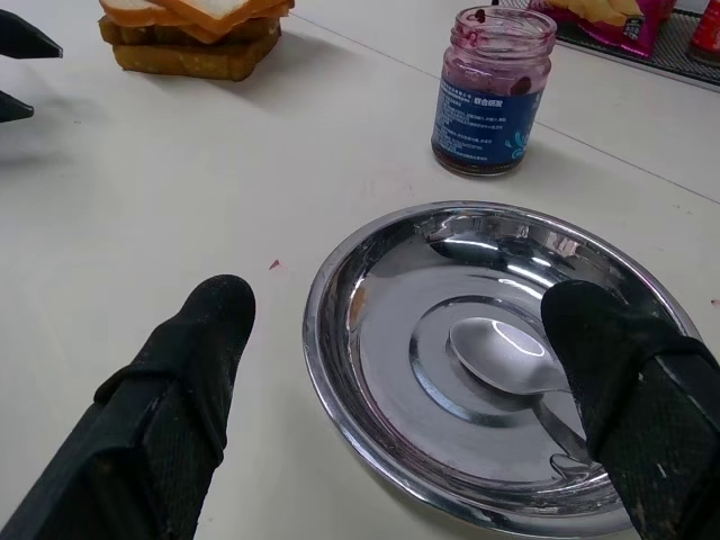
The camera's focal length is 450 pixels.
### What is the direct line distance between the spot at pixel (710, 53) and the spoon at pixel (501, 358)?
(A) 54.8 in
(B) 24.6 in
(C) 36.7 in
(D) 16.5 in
D

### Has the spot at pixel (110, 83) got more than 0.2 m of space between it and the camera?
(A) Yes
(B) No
A

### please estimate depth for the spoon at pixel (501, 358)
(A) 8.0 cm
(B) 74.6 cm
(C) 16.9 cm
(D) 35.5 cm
C

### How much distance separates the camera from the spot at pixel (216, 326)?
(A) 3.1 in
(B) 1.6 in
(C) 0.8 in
A

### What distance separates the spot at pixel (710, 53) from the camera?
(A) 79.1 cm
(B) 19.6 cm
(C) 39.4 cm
C

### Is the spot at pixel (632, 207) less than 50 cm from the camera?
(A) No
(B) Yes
B

